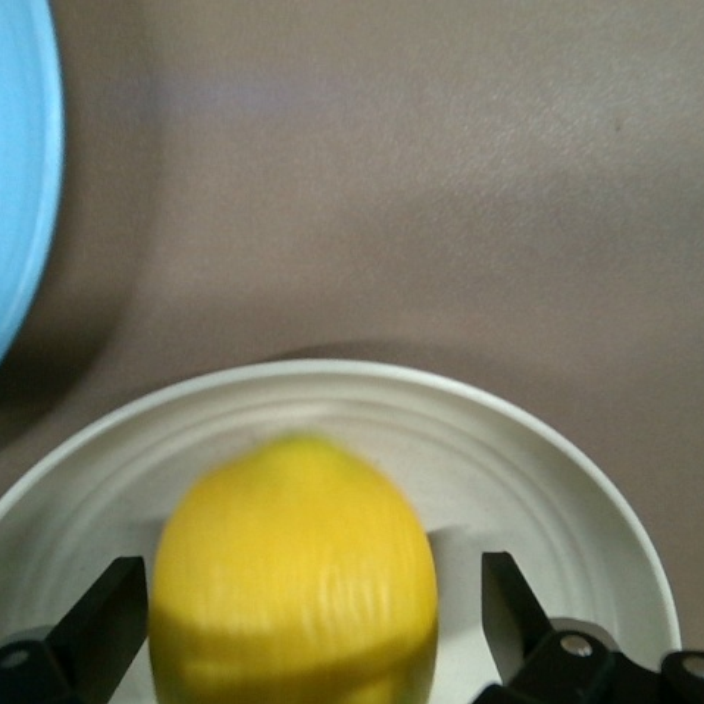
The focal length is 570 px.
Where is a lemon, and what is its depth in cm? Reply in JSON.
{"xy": [296, 594], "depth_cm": 12.3}
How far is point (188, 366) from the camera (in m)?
0.153
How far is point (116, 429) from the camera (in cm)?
13.9
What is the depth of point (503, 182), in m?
0.152
